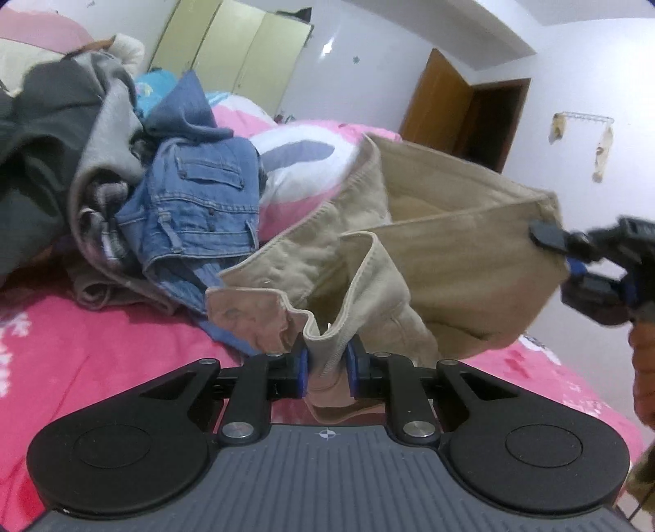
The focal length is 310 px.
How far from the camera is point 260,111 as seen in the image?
2.682 feet

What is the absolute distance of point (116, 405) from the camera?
0.060 m

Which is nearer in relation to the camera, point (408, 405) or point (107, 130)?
point (408, 405)

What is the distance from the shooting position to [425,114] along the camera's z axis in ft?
7.380

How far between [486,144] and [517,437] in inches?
110.23

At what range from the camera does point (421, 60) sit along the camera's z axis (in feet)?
7.497

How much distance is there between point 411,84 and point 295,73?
1.057 meters

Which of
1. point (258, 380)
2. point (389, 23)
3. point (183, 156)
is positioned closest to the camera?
point (258, 380)

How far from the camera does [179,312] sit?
0.358 m

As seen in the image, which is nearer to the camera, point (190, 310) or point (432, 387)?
point (432, 387)

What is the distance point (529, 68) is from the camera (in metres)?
1.707

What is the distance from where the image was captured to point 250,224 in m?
0.442

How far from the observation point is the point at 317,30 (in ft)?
6.745

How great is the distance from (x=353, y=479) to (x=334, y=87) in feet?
9.102

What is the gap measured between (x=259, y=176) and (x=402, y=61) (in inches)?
103.41

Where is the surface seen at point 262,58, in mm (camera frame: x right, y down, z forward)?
(-480, -1525, 1792)

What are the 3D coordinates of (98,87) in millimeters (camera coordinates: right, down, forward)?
(-313, -247, 270)

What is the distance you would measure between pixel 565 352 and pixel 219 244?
171.8 centimetres

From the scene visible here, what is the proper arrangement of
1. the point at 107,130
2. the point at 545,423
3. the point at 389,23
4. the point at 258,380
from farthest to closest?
the point at 389,23, the point at 107,130, the point at 258,380, the point at 545,423

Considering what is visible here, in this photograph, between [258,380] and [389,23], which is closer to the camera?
[258,380]

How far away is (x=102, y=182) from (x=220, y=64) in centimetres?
203.4

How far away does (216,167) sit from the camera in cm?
40.9

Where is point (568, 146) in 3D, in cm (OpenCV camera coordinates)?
(152.5, -78.1, 137.8)
